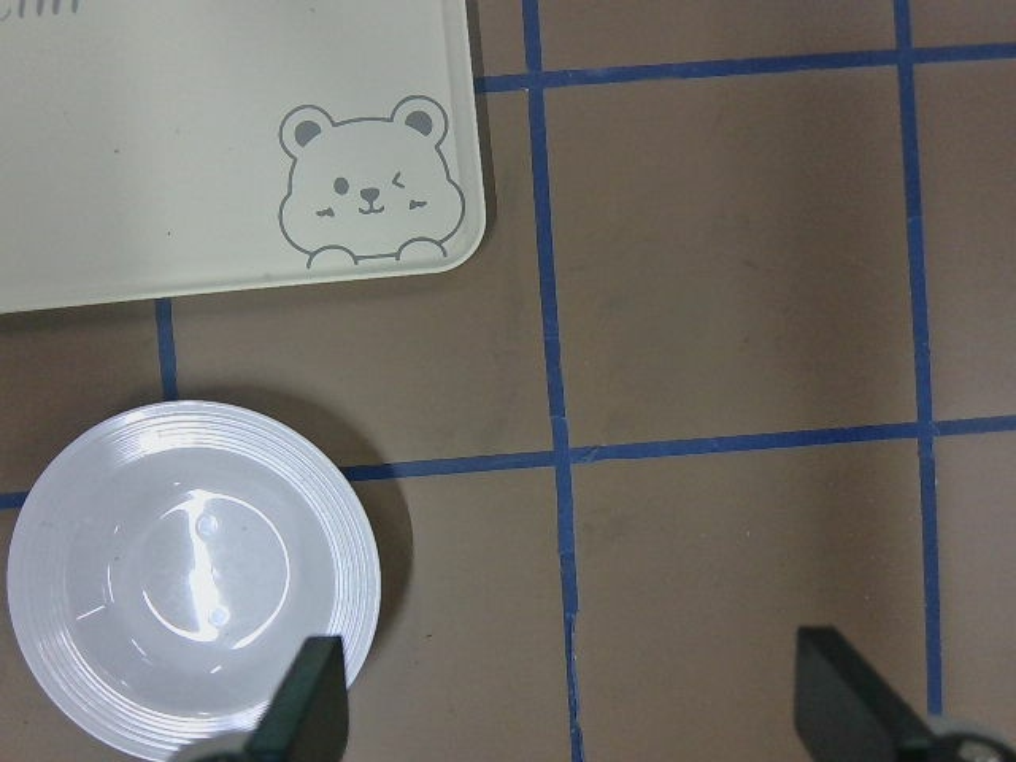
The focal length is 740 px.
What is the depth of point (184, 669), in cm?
46.8
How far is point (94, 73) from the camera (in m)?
0.456
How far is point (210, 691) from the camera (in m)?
0.464
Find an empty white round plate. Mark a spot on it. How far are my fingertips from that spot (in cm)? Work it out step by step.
Where the fingertips would meet: pixel (565, 646), depth ≈ 16.0 cm
Empty white round plate: pixel (191, 581), depth ≈ 47.0 cm
Ahead = object depth - fingertip depth = 47.0 - 16.0 = 31.0 cm
Right of the fingertips ≈ -21.6 cm
Down from the fingertips ≈ 7.0 cm
Total distance = √(ahead² + right² + down²) = √(31.0² + (-21.6)² + 7.0²) = 38.4 cm
